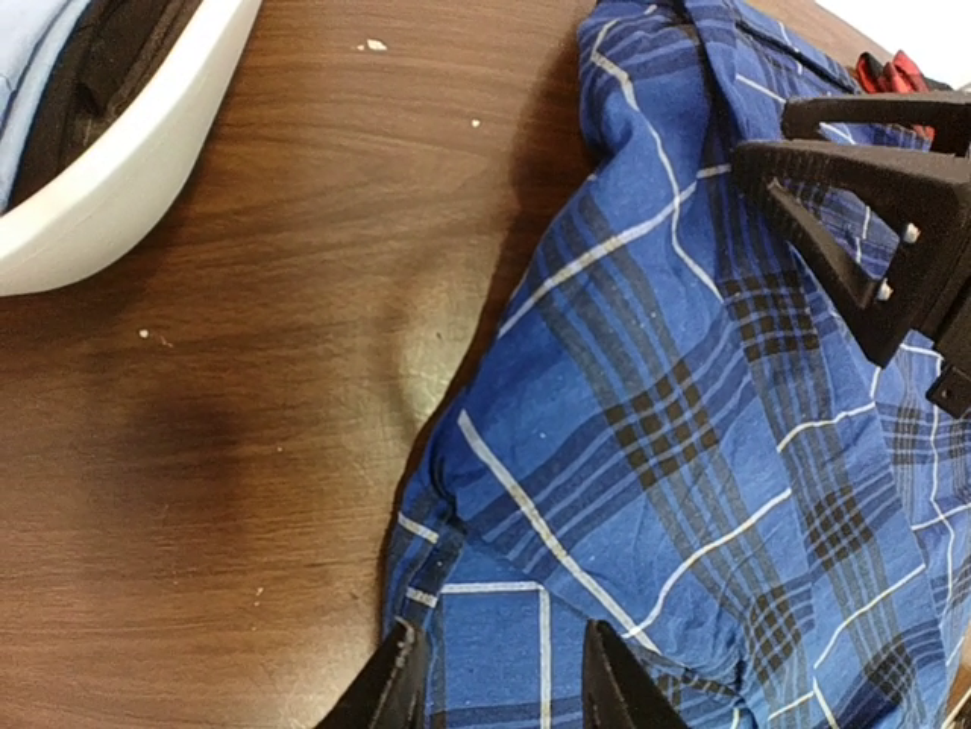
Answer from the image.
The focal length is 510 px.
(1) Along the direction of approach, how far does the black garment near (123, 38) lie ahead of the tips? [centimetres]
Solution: 8.4 centimetres.
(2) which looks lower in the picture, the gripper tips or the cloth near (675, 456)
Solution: The gripper tips.
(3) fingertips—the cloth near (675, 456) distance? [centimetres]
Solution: 9.9 centimetres.
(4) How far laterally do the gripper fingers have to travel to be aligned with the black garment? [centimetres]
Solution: Left 12.6 centimetres.
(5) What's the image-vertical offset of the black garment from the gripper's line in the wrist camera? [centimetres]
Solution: Up 14.4 centimetres.
